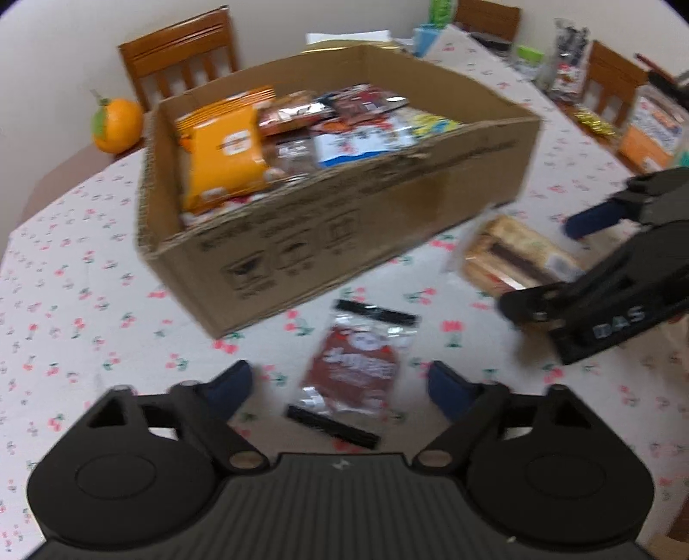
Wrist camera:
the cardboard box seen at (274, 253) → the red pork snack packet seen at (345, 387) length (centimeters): 7.4
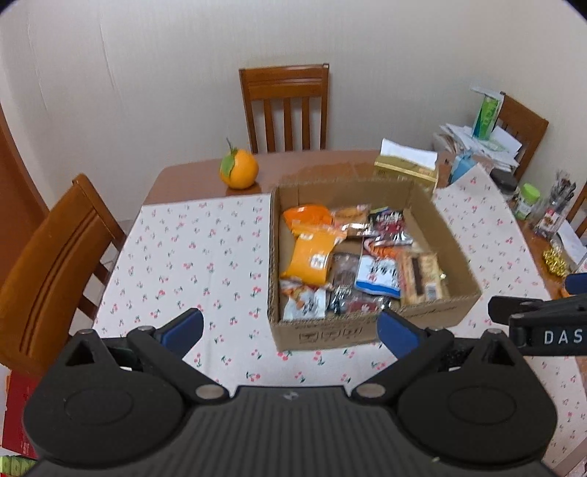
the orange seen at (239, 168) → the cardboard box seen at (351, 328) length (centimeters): 37.7
